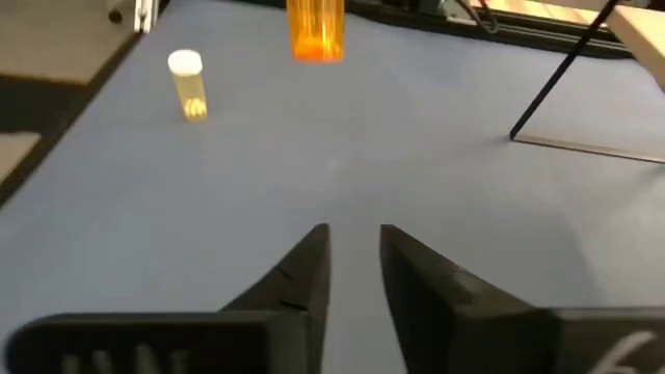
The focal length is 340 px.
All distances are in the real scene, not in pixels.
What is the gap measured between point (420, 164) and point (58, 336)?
1.067 ft

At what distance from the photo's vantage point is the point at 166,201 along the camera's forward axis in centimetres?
27.5

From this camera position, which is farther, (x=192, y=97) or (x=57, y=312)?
(x=192, y=97)

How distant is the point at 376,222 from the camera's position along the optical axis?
0.29m

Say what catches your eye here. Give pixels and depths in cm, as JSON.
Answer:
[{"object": "small pale bottle", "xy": [188, 83], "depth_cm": 30.3}]

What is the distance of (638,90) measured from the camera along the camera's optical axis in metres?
0.47

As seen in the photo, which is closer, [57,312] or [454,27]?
[57,312]

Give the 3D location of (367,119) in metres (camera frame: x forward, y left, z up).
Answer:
(0.366, -0.040, 0.072)

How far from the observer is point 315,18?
0.745 ft

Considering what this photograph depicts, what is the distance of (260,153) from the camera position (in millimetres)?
319

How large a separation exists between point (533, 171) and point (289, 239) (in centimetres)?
26.1

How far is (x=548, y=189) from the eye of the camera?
335 mm

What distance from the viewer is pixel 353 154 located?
1.091 feet

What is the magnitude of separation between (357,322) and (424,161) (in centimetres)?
17.4

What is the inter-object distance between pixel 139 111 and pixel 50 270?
168 millimetres

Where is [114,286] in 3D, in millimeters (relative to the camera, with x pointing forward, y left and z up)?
(230, 147, -68)

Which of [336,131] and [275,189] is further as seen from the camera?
[336,131]

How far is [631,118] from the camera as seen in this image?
428 mm
